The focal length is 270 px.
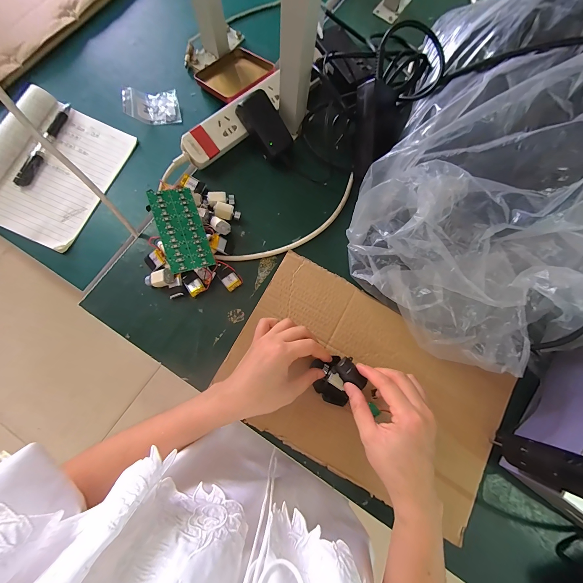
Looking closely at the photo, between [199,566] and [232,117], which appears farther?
[232,117]

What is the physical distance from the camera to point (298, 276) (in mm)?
372

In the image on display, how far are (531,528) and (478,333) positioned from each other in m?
0.246

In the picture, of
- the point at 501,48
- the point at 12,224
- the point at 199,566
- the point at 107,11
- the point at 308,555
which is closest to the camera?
the point at 199,566

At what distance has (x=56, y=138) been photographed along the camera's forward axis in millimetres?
399

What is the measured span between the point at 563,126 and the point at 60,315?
1787mm

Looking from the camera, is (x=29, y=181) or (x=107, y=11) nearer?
(x=29, y=181)

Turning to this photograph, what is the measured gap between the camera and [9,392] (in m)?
1.302

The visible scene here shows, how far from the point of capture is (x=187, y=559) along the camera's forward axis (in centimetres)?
18.4

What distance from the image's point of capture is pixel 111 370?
1578 millimetres

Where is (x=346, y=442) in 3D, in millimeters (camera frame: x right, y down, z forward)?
(69, 187, 338)

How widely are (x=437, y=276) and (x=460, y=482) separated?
258 millimetres

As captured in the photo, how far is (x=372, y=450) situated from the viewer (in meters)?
0.269

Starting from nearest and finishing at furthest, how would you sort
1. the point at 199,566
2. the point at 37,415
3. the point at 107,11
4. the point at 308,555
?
the point at 199,566 → the point at 308,555 → the point at 107,11 → the point at 37,415

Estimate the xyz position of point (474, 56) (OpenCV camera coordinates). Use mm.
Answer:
(220, -282, 327)

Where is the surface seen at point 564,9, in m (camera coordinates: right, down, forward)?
(0.288, -0.297, 0.287)

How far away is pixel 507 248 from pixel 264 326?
307 mm

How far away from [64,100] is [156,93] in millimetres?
132

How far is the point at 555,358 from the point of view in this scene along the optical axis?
14.33 inches

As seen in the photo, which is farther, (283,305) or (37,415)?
(37,415)

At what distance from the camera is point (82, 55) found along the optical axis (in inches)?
17.69

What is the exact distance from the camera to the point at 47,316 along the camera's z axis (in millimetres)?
1304

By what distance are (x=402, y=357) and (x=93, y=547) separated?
33.7 cm
